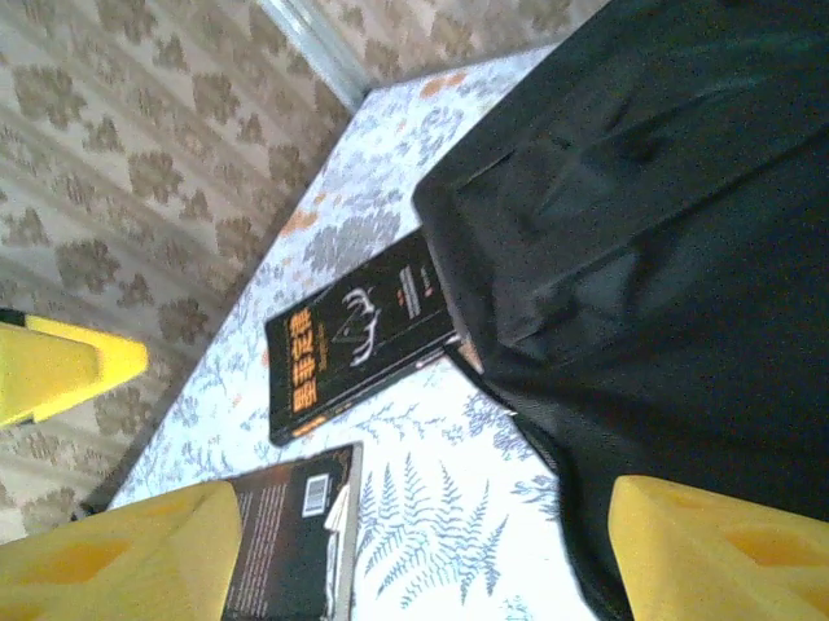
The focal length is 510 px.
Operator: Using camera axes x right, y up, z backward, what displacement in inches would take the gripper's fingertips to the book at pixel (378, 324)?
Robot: (-1.5, 0.9, -14.5)
